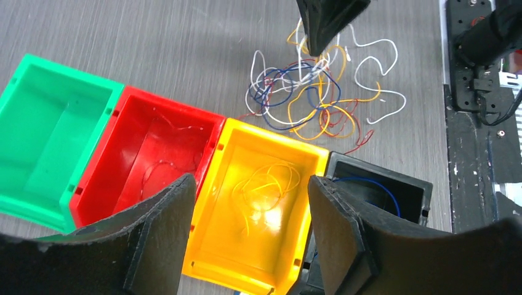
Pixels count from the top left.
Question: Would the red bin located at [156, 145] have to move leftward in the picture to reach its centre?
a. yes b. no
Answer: b. no

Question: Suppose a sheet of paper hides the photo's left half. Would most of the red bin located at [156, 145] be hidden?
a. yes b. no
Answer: a. yes

